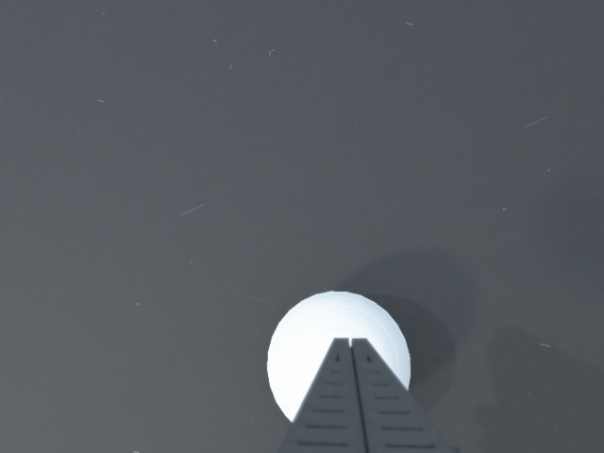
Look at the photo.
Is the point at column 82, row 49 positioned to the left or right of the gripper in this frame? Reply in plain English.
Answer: From the hand's current position, the point at column 82, row 49 is to the left.
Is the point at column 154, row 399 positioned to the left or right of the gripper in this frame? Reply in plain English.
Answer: From the hand's current position, the point at column 154, row 399 is to the left.
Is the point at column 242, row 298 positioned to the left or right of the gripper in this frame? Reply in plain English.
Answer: From the hand's current position, the point at column 242, row 298 is to the left.
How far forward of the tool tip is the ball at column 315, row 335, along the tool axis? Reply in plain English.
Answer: For the fingertips to be even with the ball at column 315, row 335, the arm must advance 4.6 centimetres.
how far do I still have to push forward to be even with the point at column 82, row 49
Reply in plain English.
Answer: Measured along the approach axis, the fingertips are short of the point at column 82, row 49 by 24.2 centimetres.
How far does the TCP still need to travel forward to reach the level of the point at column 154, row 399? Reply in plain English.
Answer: Measured along the approach axis, the fingertips are short of the point at column 154, row 399 by 6.7 centimetres.
